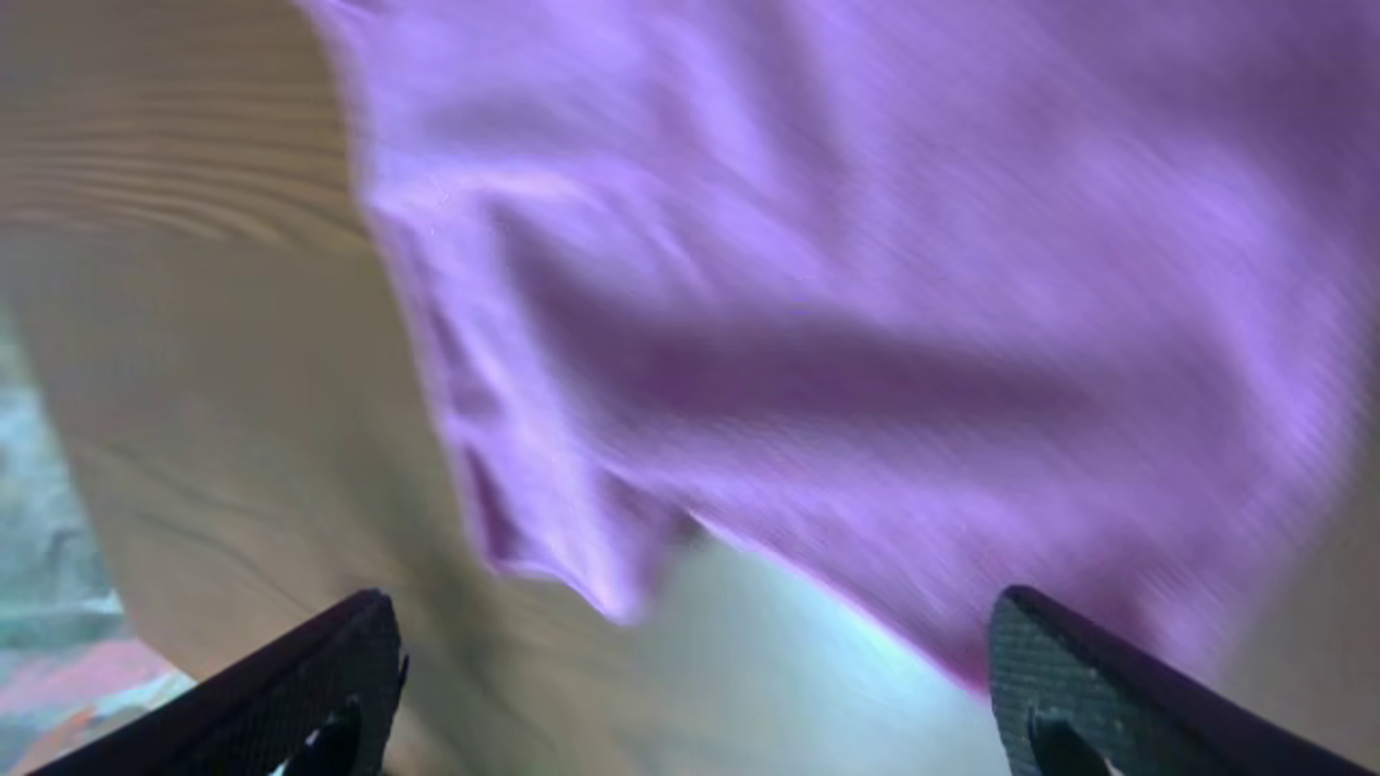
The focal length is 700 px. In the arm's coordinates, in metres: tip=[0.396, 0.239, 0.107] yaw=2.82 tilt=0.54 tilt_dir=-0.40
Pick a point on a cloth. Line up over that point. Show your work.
Cloth: pixel (885, 276)
Spot straight below the gripper: (911, 374)
Gap right in the image ≈ -0.009 m
Gap up in the image ≈ 0.025 m
Image right, in the arm's axes = (cos(yaw), sin(yaw)) = (cos(2.82), sin(2.82)) = (-0.949, 0.316)
Image up, in the arm's axes = (-sin(yaw), cos(yaw)) = (-0.316, -0.949)
Move = gap right * image right + gap up * image up = -0.009 * (-0.949, 0.316) + 0.025 * (-0.316, -0.949) = (0.001, -0.027) m
Target = tip + move = (0.396, 0.239) + (0.001, -0.027) = (0.397, 0.212) m
Length of the move = sqrt(0.001^2 + (-0.027)^2) = 0.027 m
Lined up already (within 0.02 m)? 0.027 >= 0.02, so no
